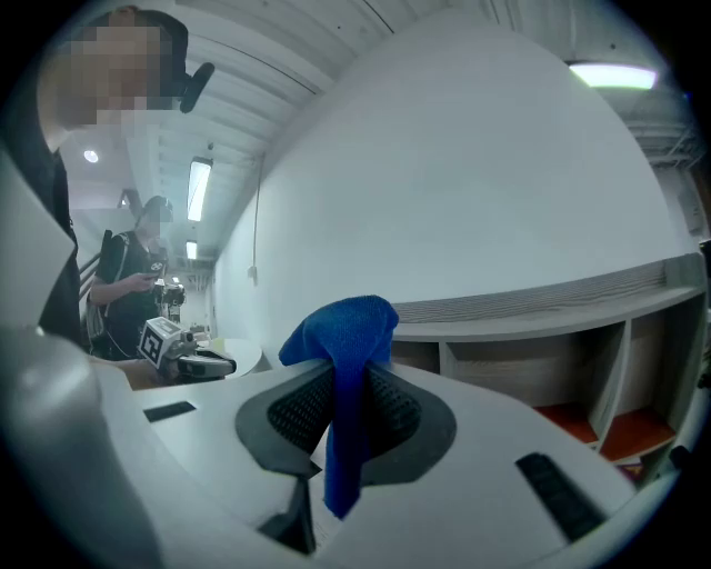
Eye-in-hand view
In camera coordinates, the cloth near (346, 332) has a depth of 0.100 metres.
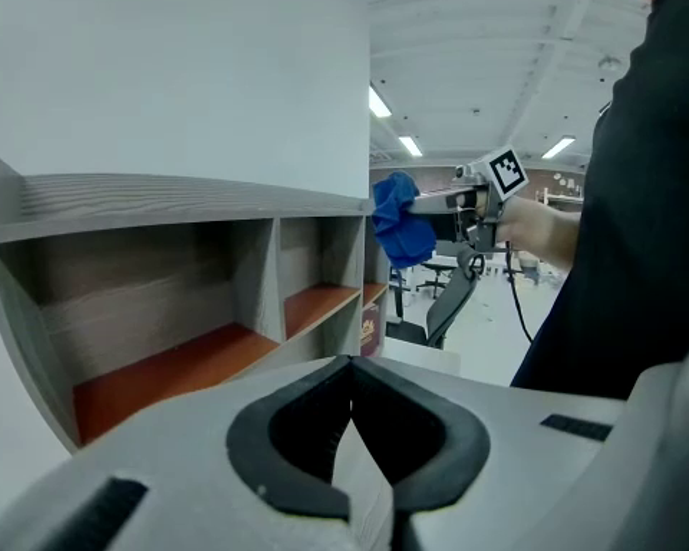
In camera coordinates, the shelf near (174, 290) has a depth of 0.293 metres.
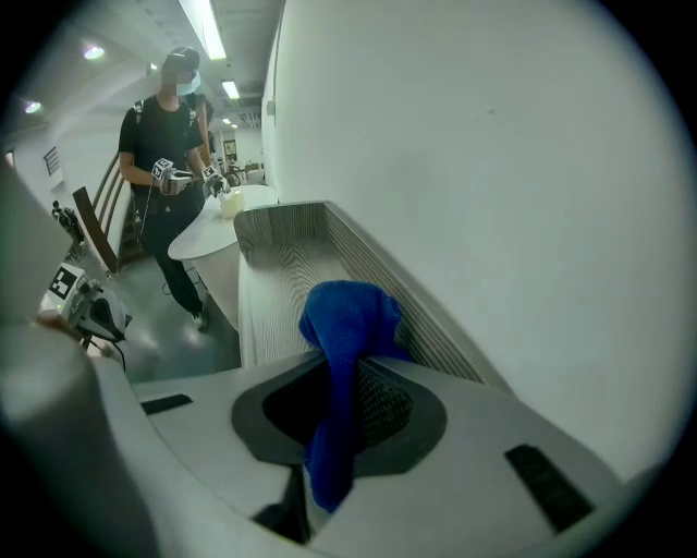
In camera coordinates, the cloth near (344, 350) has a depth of 0.095 metres.
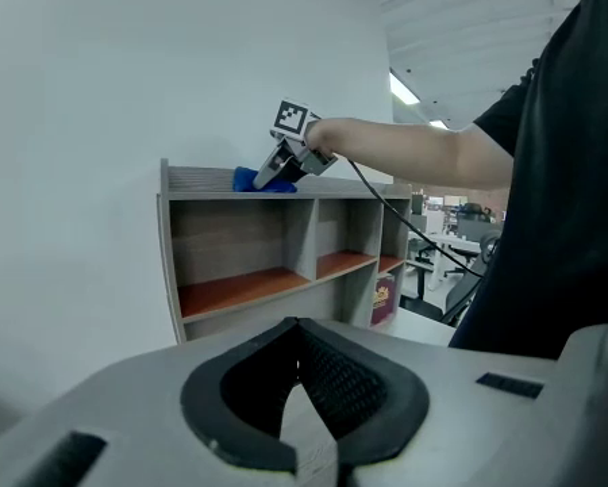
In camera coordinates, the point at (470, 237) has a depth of 2.316 metres.
